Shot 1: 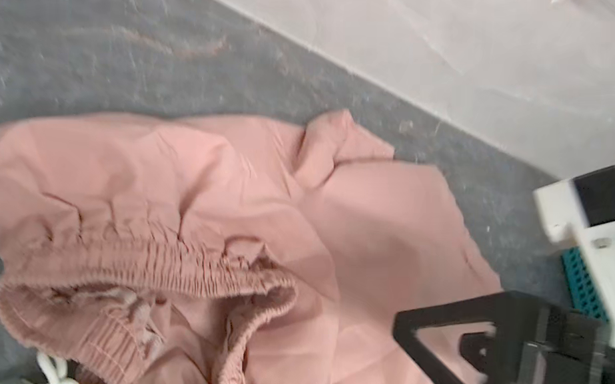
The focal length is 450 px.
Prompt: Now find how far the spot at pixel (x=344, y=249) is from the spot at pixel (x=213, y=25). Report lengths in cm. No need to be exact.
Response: 28

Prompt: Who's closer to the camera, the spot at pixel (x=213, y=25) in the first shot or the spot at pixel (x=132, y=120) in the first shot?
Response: spot at pixel (x=132, y=120) in the first shot

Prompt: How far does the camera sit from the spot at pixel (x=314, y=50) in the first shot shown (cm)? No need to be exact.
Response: 58

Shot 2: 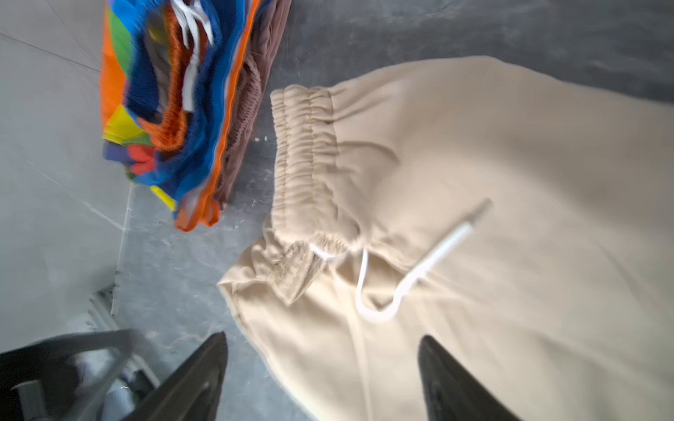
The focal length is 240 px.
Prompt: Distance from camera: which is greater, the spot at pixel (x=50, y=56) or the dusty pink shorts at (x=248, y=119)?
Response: spot at pixel (x=50, y=56)

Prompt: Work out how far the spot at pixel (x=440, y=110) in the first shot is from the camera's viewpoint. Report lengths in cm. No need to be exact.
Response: 67

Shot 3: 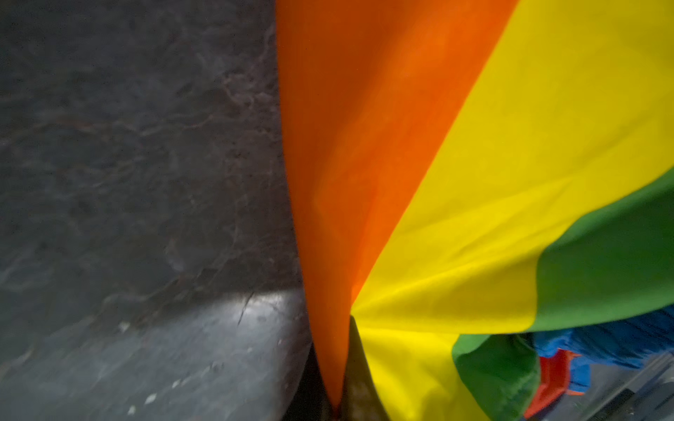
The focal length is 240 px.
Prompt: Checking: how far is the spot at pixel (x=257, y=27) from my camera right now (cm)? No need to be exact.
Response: 7

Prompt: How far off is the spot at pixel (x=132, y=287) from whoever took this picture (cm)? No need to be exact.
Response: 8

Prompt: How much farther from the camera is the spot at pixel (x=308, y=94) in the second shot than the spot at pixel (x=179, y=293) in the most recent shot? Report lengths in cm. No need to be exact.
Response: 9

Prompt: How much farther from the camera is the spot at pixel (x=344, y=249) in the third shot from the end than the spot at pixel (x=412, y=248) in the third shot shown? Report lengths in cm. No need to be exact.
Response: 35

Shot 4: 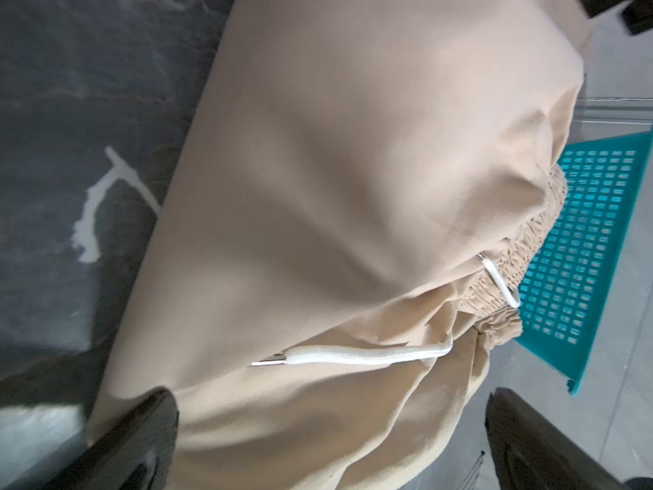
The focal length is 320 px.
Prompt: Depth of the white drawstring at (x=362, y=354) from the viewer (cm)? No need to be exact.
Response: 13

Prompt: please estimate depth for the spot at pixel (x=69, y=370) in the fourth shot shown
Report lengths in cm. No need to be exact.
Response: 8

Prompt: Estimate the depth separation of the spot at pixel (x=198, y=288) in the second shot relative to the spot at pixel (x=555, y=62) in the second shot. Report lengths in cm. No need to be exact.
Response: 19

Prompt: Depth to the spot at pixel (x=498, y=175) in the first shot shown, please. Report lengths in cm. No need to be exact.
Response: 68

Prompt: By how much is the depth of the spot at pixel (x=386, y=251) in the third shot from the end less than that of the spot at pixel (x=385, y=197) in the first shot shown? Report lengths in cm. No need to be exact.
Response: 31

